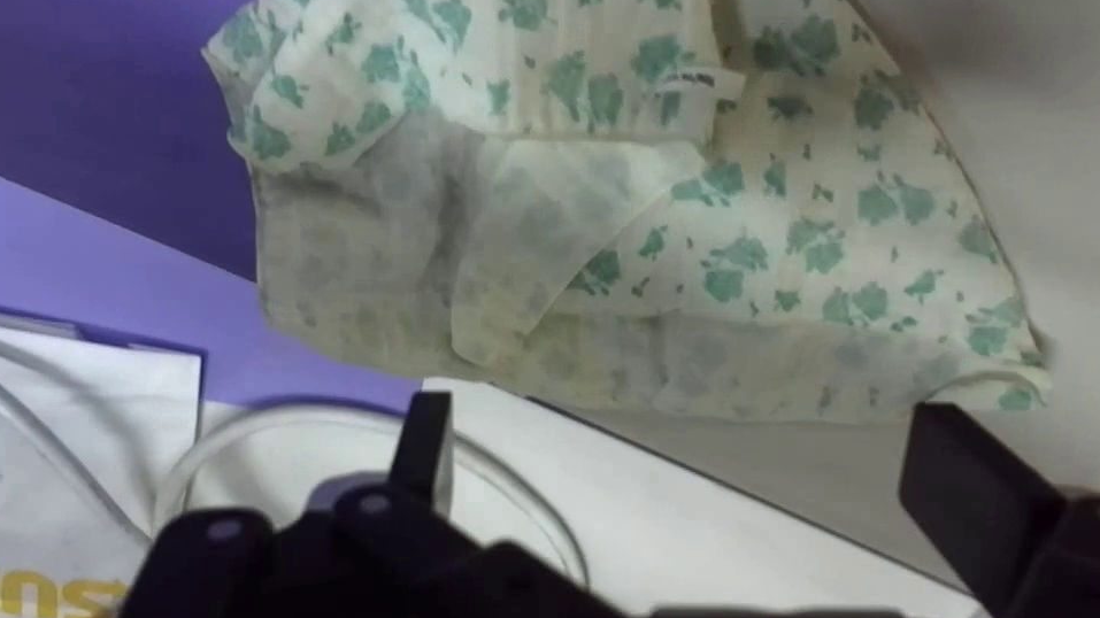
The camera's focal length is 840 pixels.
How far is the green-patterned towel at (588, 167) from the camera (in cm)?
29.3
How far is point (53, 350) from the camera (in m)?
0.317
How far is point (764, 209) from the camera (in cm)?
30.5
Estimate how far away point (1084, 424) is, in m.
0.365
